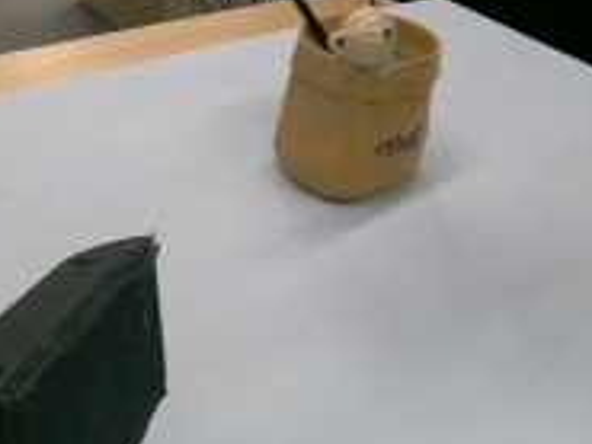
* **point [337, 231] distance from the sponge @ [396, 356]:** Sponge not visible.
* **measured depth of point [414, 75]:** 34 cm.
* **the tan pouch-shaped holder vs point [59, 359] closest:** Point [59, 359].
